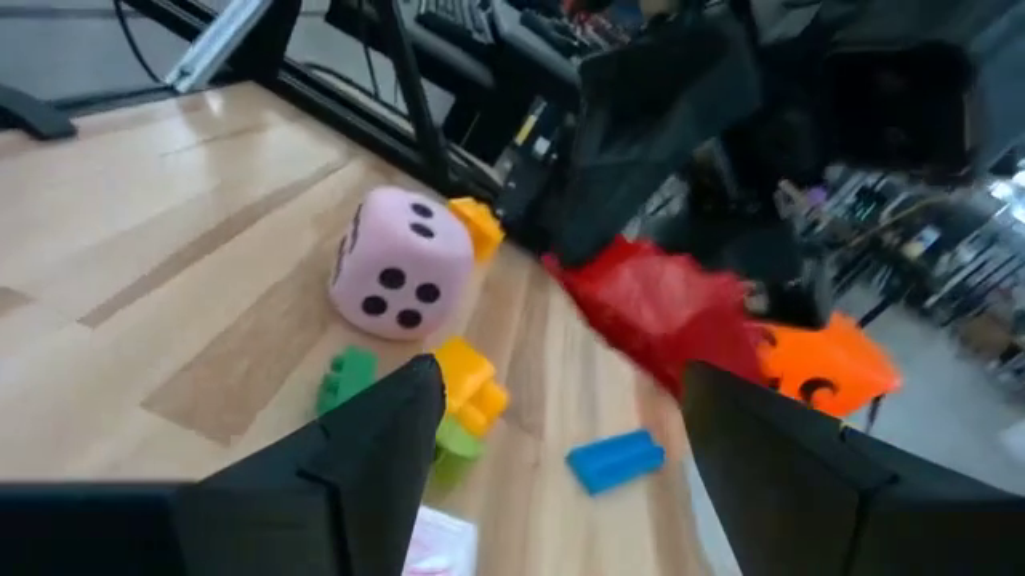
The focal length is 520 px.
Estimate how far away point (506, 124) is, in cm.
97.9
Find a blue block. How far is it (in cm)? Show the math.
Pixel: (625, 456)
Endpoints: (608, 438), (625, 481)
Apparent size = √((625 - 608)² + (481 - 438)²) = 46 px
Actual size ≈ 3.3 cm
Depth = focal length × actual size / apparent size = 520 × 3.3 / 46 = 37.3 cm
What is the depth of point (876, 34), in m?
0.153
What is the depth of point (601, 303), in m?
0.138
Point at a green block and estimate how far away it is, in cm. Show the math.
Pixel: (349, 376)
Endpoints: (318, 393), (376, 355)
Apparent size = √((376 - 318)² + (393 - 355)²) = 69 px
Actual size ≈ 3.7 cm
Depth = focal length × actual size / apparent size = 520 × 3.7 / 69 = 27.9 cm
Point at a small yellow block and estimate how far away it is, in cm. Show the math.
Pixel: (486, 221)
Endpoints: (464, 197), (494, 254)
Apparent size = √((494 - 464)² + (254 - 197)²) = 64 px
Actual size ≈ 6.8 cm
Depth = focal length × actual size / apparent size = 520 × 6.8 / 64 = 55.2 cm
